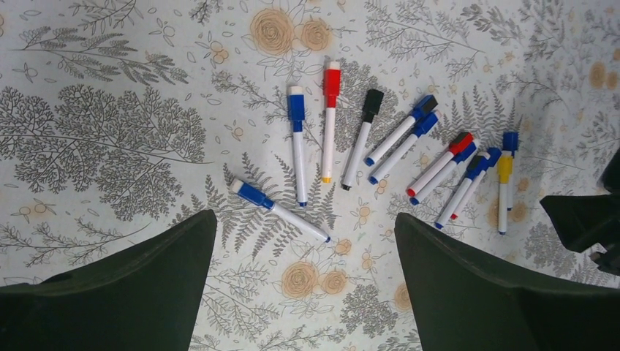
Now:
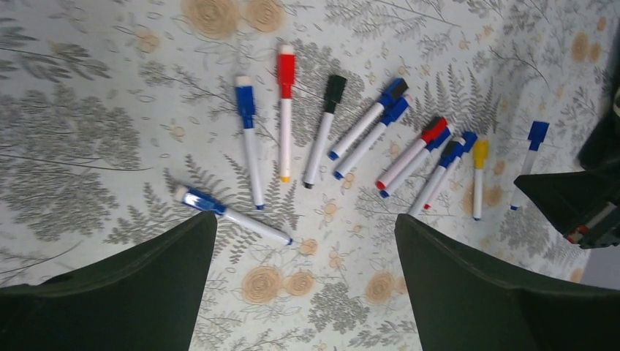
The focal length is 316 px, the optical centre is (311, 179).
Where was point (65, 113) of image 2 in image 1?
[150, 111]
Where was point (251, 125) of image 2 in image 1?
[300, 129]
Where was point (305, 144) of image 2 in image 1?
[345, 150]
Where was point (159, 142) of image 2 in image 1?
[221, 140]
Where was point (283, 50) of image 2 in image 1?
[330, 65]
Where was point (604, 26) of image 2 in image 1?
[619, 57]
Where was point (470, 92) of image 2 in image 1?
[494, 111]
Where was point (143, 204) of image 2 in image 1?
[204, 194]
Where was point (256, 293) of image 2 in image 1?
[294, 288]
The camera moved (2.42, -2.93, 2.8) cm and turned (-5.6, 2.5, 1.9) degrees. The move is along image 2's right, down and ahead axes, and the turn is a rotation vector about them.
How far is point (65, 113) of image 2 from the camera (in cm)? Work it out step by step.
In image 1: (150, 111)
Lens distortion: small
Corrected for the turn = (150, 111) rotated by (5.6, -2.5, -1.9) degrees = (125, 82)
Parallax in x = 125 - 65 = 60 px
Pixels from centre = 125 - 311 = -186 px
Depth = (focal length * move right - pixels from centre * move ahead) / parallax = (316 * 2.42 - (-186) * 2.8) / 60 = (764.72 - (-520.8)) / 60 = 1285.52 / 60 = 21.4 cm
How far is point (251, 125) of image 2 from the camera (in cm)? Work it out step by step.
In image 1: (300, 129)
Lens distortion: small
Corrected for the turn = (300, 129) rotated by (5.6, -2.5, -1.9) degrees = (284, 97)
Parallax in x = 284 - 251 = 33 px
Pixels from centre = 284 - 311 = -27 px
Depth = (focal length * move right - pixels from centre * move ahead) / parallax = (316 * 2.42 - (-27) * 2.8) / 33 = (764.72 - (-75.6)) / 33 = 840.32 / 33 = 25.5 cm
